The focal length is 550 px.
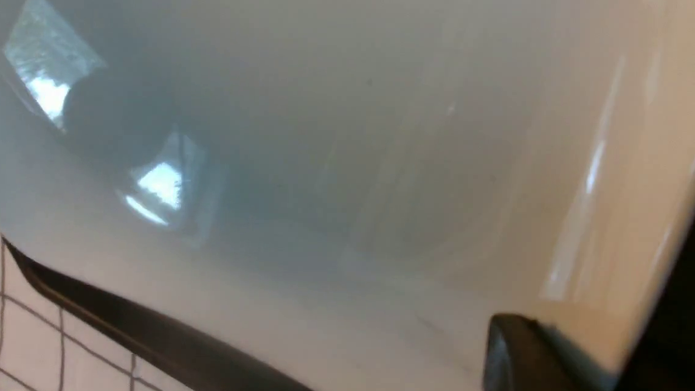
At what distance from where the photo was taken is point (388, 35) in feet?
0.415

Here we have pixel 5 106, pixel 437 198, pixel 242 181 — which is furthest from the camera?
pixel 5 106

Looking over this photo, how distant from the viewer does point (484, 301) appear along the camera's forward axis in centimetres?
12.4

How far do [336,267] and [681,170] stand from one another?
0.079 metres

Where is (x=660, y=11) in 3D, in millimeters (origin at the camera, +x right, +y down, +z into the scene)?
(56, -33, 99)

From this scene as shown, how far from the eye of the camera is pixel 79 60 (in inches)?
7.04

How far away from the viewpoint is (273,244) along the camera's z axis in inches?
5.93

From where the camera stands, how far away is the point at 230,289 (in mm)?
162

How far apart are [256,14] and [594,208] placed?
9.4 cm

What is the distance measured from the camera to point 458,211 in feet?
0.412

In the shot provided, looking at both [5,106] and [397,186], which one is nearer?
[397,186]

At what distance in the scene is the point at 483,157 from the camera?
0.122 meters

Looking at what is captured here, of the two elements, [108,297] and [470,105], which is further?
[108,297]

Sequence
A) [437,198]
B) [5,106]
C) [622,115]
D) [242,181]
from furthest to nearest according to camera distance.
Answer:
[5,106] → [242,181] → [437,198] → [622,115]

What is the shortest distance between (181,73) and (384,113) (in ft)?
0.211

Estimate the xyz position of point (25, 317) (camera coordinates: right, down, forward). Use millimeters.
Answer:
(-150, 57, 258)

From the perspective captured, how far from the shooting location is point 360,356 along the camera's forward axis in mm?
141

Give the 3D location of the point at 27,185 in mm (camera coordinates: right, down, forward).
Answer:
(-115, -4, 199)

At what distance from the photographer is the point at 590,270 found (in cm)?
10.9

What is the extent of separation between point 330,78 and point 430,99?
0.026m

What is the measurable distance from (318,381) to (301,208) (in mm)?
48

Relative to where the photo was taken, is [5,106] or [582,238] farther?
[5,106]
